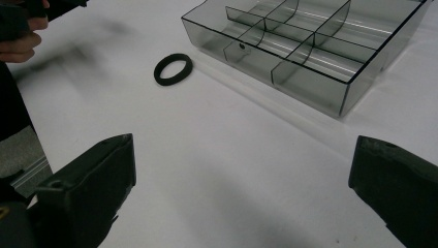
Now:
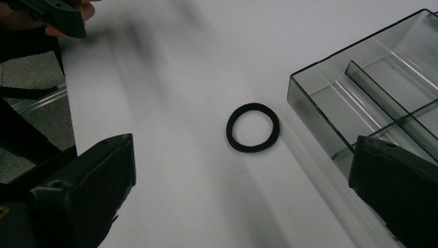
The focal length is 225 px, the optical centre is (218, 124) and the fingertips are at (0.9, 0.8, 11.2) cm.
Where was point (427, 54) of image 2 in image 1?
out of view
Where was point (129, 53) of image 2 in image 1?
[76, 64]
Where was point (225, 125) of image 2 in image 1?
[153, 76]
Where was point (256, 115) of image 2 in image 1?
[174, 63]
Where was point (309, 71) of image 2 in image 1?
[195, 14]
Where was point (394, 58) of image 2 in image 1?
[262, 5]
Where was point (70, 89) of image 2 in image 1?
[28, 102]
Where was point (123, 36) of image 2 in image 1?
[70, 56]
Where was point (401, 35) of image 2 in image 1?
out of view
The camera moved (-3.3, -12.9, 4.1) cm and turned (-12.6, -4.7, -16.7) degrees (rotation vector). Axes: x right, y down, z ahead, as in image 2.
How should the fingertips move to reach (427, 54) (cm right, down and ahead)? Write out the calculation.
In image 1: out of view, so can't triangulate
Depth by eye ≈ 19.5 cm
Right of the camera ≈ 18.3 cm
Down from the camera ≈ -6.2 cm
Offset = (right, down, depth) - fingertips = (18.3, -6.2, 19.5) - (0.9, 0.8, 11.2) = (17.4, -7.0, 8.3) cm
Between the fingers? no
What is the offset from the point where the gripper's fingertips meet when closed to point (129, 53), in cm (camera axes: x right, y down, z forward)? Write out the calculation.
In image 1: (76, 64)
Lens distortion: small
Without the rotation = (76, 64) rotated by (12.6, 4.7, 16.7) degrees = (118, -28)
Shift in y = -28 - 53 = -81 px
Pixels from centre = -28 - 124 = -152 px
Depth = (focal length · move down - pixels from centre · move ahead) / shift = (225 · (-12.9) - (-152) · 4.1) / (-81) = (-2902.5 - (-623.2)) / (-81) = -2279.3 / (-81) = 28.1 cm
Right of the camera = (x - centre x) · depth / focal length = (129 - 218) · 28.1 / 225 = -11.1 cm
Down from the camera = (y - centre y) · depth / focal length = (53 - 124) · 28.1 / 225 = -8.9 cm
Offset = (right, down, depth) - fingertips = (-11.1, -8.9, 28.1) - (0.9, 0.8, 11.2) = (-12.0, -9.7, 16.9) cm
Between the fingers? no
